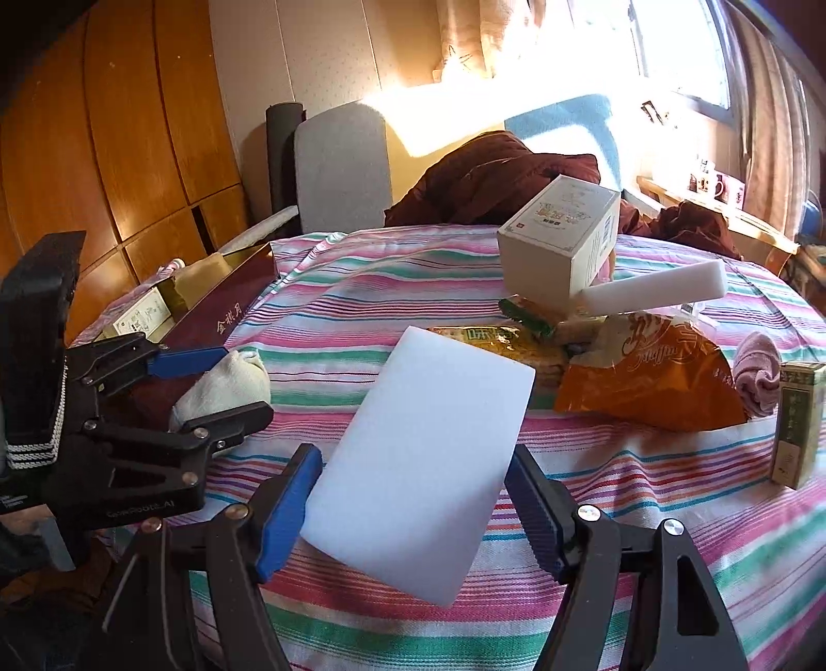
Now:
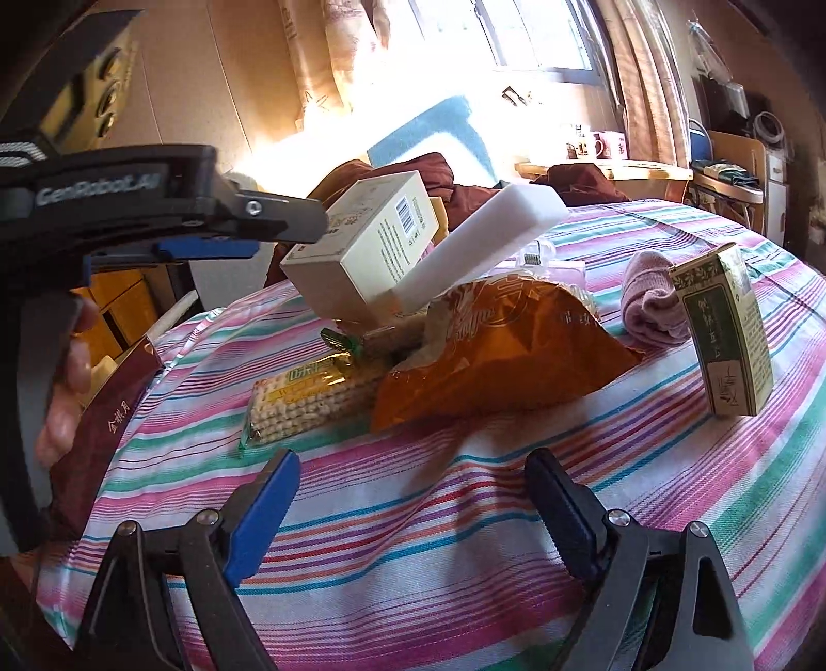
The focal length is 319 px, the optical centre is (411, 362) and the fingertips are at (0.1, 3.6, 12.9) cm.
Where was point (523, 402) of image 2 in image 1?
[664, 423]
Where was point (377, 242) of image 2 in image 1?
[590, 248]
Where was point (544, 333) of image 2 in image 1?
[701, 379]
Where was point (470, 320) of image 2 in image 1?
[656, 349]
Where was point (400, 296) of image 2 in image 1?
[591, 301]
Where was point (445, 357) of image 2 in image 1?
[625, 369]
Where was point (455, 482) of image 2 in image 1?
[620, 471]
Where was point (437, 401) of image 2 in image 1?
[620, 404]
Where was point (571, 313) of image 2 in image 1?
[720, 371]
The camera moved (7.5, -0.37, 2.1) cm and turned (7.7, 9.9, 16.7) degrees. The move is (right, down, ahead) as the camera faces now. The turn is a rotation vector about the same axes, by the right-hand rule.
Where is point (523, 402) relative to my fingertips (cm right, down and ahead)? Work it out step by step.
Match in image 1: (664, 423)
Lens distortion: too large to triangulate
Depth by eye ≈ 13.2 cm
Right of the camera ≈ 4.9 cm
Down from the camera ≈ 1.7 cm
From the fingertips = (right, down, depth) - fingertips = (4.9, 1.7, 13.2) - (0.1, 3.6, 12.9) = (4.8, -1.9, 0.3) cm
Would the fingertips close on that exact spot? maybe
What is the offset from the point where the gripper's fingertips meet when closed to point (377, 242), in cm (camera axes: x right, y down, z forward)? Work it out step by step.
Match in image 1: (590, 248)
Lens distortion: too large to triangulate
Depth by eye ≈ 16.2 cm
Right of the camera ≈ -1.8 cm
Down from the camera ≈ -6.5 cm
From the fingertips = (right, down, depth) - fingertips = (-1.8, -6.5, 16.2) - (0.1, 3.6, 12.9) = (-1.9, -10.1, 3.3) cm
Would the fingertips close on that exact spot? no
